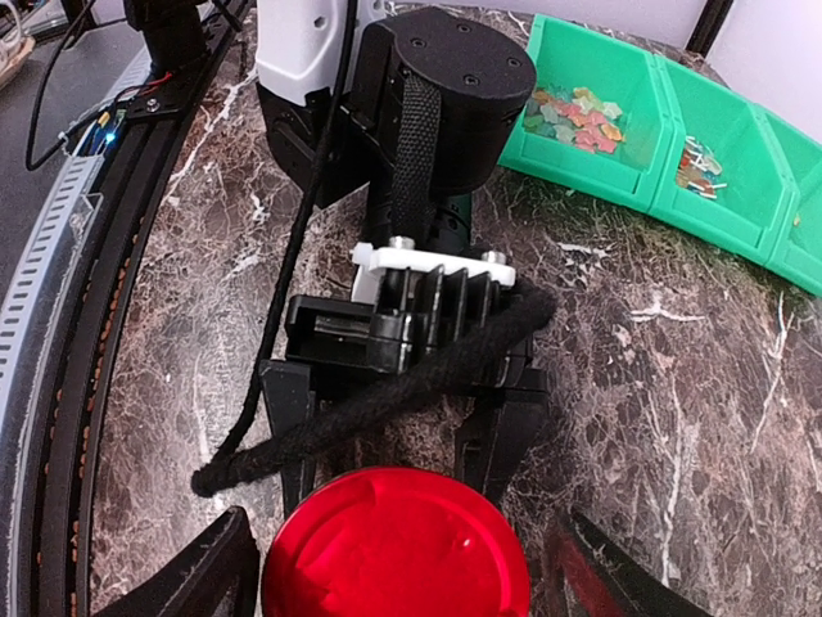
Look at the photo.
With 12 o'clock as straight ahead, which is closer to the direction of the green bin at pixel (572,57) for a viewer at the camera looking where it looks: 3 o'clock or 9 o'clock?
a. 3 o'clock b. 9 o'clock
a. 3 o'clock
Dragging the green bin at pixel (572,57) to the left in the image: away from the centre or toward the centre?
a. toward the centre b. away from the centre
a. toward the centre
